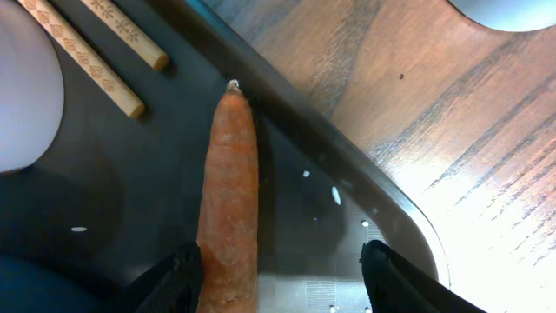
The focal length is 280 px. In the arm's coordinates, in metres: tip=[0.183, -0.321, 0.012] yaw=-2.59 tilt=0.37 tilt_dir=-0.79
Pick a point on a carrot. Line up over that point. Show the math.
Carrot: pixel (227, 233)
Going straight down, the gripper lands at: (281, 236)
Error right in the picture ≈ -0.016 m
Error up in the picture ≈ 0.008 m
Picture right, in the arm's axes = (cos(yaw), sin(yaw)) = (cos(-2.59), sin(-2.59)) = (-0.852, -0.524)
Picture up, in the arm's axes = (-sin(yaw), cos(yaw)) = (0.524, -0.852)
Move = error right × picture right + error up × picture up = -0.016 × (-0.852, -0.524) + 0.008 × (0.524, -0.852) = (0.018, 0.002) m
Goal = tip + move = (0.183, -0.321) + (0.018, 0.002) = (0.201, -0.319) m
Distance to move = √(0.018² + 0.002²) = 0.018 m
Lined up before moving (within 0.02 m)? 0.018 < 0.02, so yes
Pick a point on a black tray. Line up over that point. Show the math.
Black tray: pixel (113, 183)
Going straight down, the gripper lands at: (281, 236)
Error right in the picture ≈ -0.071 m
Error up in the picture ≈ 0.019 m
Picture right, in the arm's axes = (cos(yaw), sin(yaw)) = (cos(-2.59), sin(-2.59)) = (-0.852, -0.524)
Picture up, in the arm's axes = (-sin(yaw), cos(yaw)) = (0.524, -0.852)
Move = error right × picture right + error up × picture up = -0.071 × (-0.852, -0.524) + 0.019 × (0.524, -0.852) = (0.070, 0.021) m
Goal = tip + move = (0.183, -0.321) + (0.070, 0.021) = (0.253, -0.300) m
Distance to move = √(0.070² + 0.021²) = 0.073 m
Lined up before moving (within 0.02 m)? 0.073 ≥ 0.02, so no
